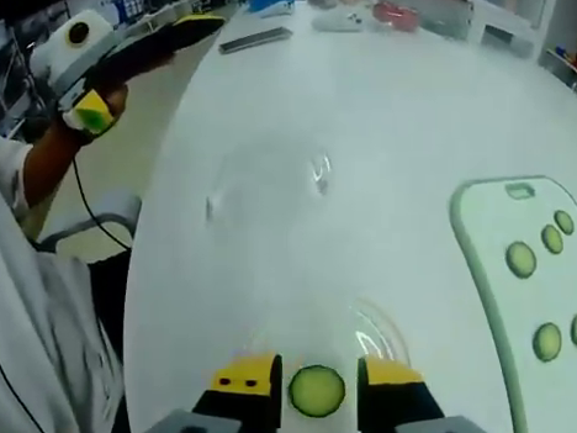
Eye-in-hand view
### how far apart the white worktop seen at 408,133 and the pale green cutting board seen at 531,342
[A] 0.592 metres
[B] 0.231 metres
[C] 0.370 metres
B

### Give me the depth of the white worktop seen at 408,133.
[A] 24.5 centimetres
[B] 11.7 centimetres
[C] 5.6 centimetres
A

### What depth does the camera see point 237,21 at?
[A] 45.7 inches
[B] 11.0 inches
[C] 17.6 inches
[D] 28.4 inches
D

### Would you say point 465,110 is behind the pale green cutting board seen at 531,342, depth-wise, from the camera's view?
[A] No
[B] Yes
B

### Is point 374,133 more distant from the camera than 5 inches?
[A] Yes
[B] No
A

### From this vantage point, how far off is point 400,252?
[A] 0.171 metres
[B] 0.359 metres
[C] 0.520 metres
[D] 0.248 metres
A

